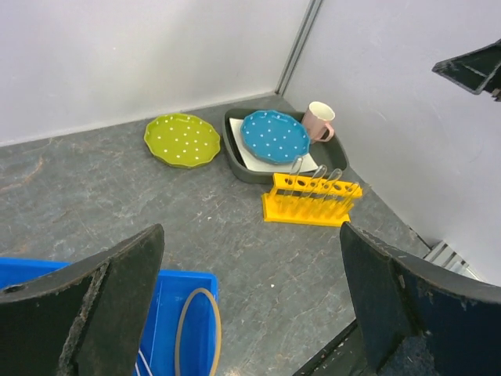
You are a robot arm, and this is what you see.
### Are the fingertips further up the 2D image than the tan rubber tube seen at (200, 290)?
yes

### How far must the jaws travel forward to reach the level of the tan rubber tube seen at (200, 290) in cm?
11.8

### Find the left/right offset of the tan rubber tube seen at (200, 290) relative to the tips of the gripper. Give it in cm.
left: 9.0

